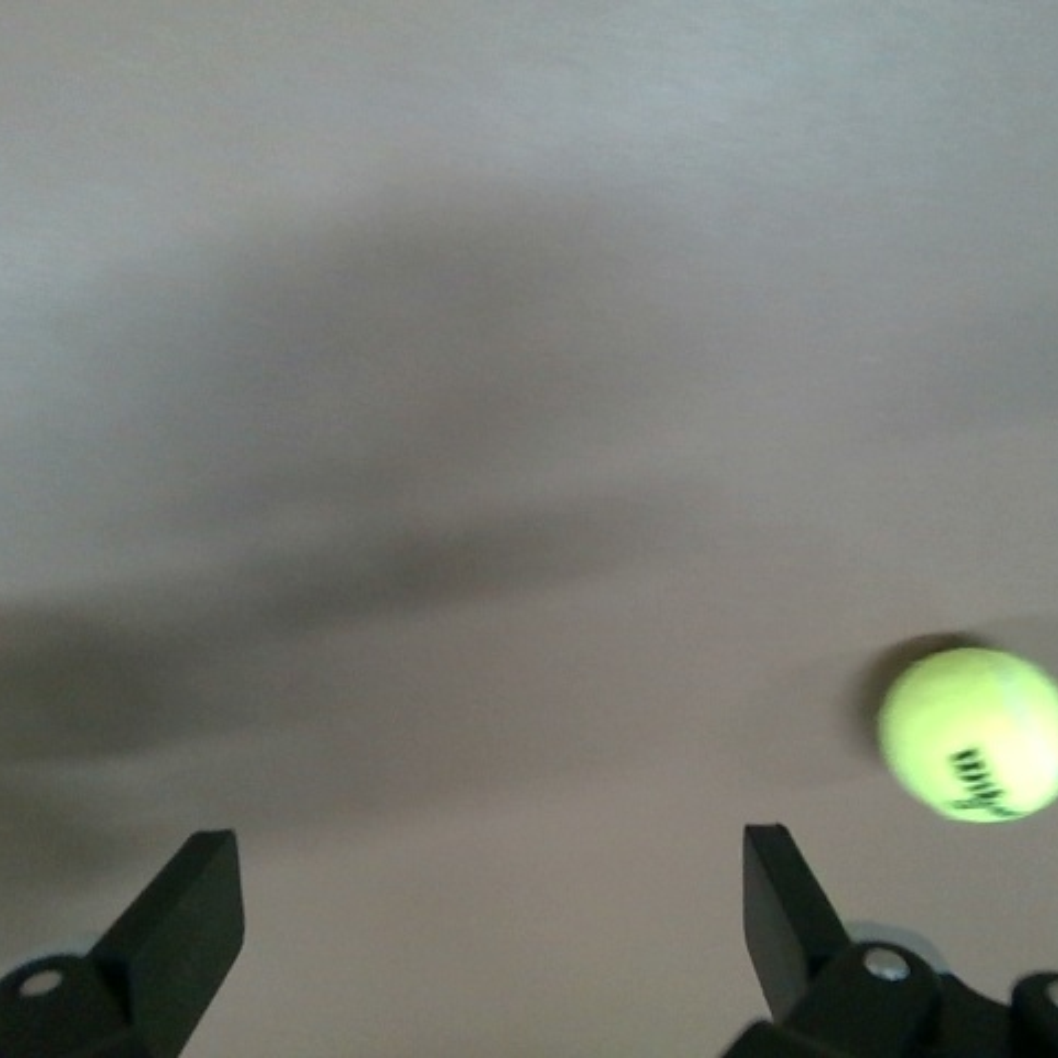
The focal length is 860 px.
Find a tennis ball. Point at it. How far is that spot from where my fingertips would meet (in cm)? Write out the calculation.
Where the fingertips would meet: at (494, 843), depth ≈ 16.4 cm
Tennis ball: at (977, 726), depth ≈ 31.3 cm
Ahead = object depth − fingertip depth = 31.3 − 16.4 = 14.9 cm
Right of the fingertips ≈ 16.9 cm
Down from the fingertips ≈ 1.2 cm
Straight-line distance = √(ahead² + right² + down²) = √(14.9² + 16.9² + 1.2²) = 22.6 cm
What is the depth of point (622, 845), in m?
0.41
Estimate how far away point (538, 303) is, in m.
0.31
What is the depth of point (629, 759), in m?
0.39
